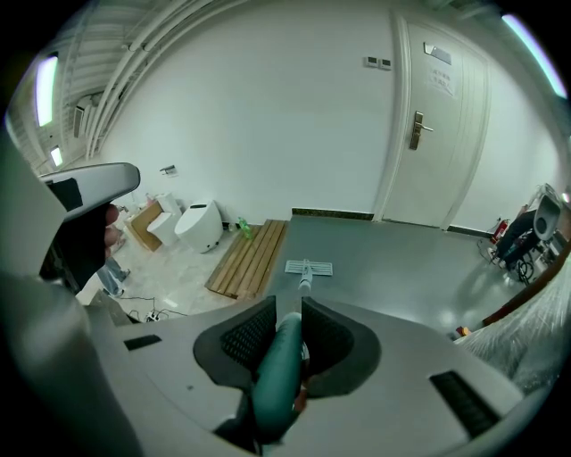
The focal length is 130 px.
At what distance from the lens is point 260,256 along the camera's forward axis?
1479 millimetres

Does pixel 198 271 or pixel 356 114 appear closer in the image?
pixel 356 114

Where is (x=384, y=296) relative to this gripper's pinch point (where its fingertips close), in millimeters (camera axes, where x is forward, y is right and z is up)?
(780, 808, -495)

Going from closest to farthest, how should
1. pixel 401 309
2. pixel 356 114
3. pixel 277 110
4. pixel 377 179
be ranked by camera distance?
1. pixel 401 309
2. pixel 356 114
3. pixel 277 110
4. pixel 377 179

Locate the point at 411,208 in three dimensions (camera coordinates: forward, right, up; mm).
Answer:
(1302, 1547, 260)

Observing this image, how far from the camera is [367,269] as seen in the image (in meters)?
1.095

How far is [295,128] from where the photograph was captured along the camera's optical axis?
3.676ft

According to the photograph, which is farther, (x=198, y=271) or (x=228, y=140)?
(x=198, y=271)

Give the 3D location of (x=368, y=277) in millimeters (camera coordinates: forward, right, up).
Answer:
(1038, 712, -417)

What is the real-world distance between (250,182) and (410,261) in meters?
2.032

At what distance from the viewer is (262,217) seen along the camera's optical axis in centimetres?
196.3

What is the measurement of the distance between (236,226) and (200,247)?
0.685 meters

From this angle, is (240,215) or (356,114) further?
(240,215)

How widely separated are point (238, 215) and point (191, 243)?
0.811 m

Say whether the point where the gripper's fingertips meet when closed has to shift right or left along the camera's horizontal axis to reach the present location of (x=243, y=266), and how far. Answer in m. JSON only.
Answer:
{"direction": "left", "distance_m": 0.471}

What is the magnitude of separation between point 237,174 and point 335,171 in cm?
116.8

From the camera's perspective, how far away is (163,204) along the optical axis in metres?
1.983

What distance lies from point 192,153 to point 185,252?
1.538m

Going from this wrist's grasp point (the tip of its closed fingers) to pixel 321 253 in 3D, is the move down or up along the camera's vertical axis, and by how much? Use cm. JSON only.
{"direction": "down", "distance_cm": 17.9}

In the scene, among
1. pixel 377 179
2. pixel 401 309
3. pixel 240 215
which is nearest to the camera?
pixel 401 309

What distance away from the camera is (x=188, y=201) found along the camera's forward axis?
84.05 inches

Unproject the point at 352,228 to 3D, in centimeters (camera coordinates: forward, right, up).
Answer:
(149.9, 78.4, 1.6)

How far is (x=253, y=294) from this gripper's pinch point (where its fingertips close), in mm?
1208

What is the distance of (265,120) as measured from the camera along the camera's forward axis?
3.680 feet

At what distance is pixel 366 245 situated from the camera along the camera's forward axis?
1.296 metres

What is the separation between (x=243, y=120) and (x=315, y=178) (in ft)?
3.285

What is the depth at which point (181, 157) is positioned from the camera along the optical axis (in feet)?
5.153
